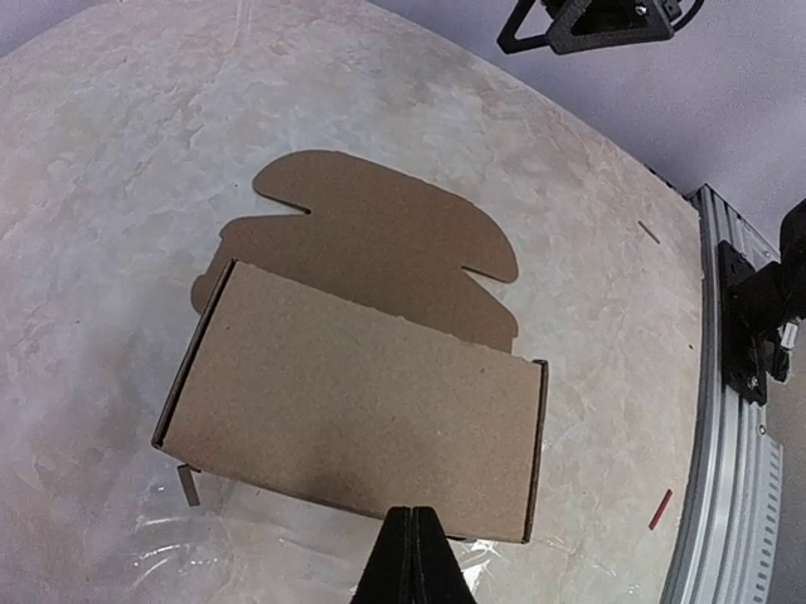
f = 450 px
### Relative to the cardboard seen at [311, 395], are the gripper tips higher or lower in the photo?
Lower.

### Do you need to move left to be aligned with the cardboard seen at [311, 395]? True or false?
true

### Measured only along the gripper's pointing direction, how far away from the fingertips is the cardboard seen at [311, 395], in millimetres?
Roughly 33 millimetres.

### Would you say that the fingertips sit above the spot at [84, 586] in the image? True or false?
True.

